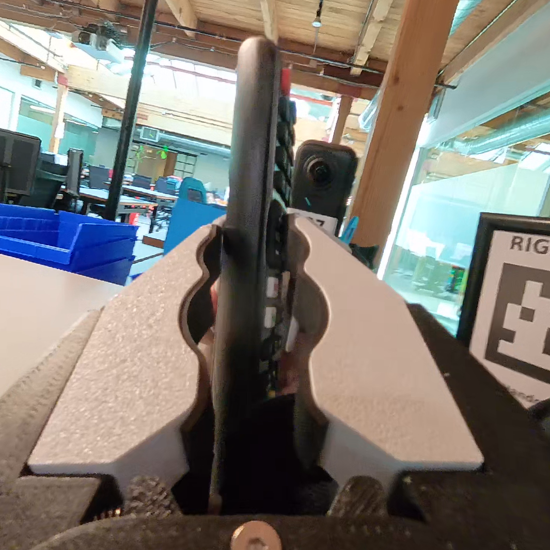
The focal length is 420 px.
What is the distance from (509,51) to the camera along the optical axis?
3.820m

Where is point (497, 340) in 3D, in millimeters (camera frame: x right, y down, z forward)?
(327, 95, 643)

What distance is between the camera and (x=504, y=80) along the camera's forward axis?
3.767m

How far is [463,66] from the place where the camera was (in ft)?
15.094

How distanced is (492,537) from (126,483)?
0.051 meters

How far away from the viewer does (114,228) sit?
855mm

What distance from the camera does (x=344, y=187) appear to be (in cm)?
29.8

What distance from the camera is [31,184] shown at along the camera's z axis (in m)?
2.021

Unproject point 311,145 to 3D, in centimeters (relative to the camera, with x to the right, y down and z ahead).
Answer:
(2.4, -9.3, 29.6)

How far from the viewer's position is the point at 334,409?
72 mm

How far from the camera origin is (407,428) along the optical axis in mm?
69

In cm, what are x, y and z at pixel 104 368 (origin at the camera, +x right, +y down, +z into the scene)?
(-3.3, 1.8, 7.8)

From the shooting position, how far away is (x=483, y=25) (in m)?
4.140

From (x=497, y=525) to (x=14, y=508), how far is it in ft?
0.217
